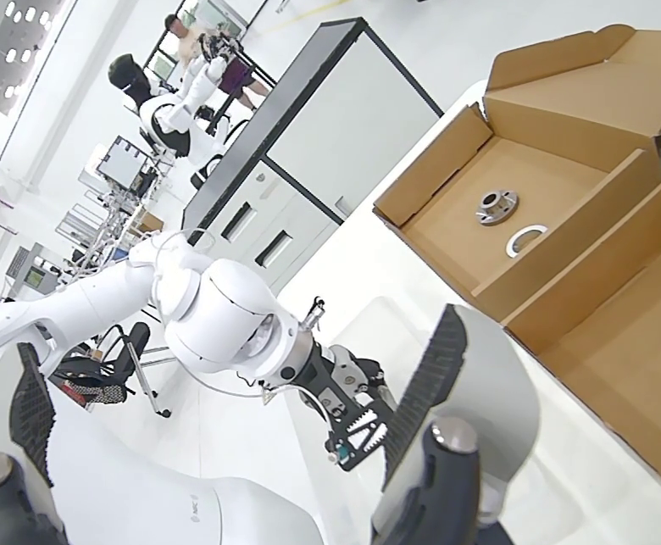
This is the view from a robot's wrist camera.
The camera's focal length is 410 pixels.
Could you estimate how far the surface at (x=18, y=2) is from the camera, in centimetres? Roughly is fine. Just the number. 474
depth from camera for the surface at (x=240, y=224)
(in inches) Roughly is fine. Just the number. 43
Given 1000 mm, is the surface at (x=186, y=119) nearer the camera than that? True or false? False
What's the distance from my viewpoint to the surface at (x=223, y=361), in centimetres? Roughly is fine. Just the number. 39
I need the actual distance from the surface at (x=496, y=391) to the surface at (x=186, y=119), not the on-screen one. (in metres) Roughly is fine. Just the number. 2.07
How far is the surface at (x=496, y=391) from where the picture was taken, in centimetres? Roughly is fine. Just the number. 9
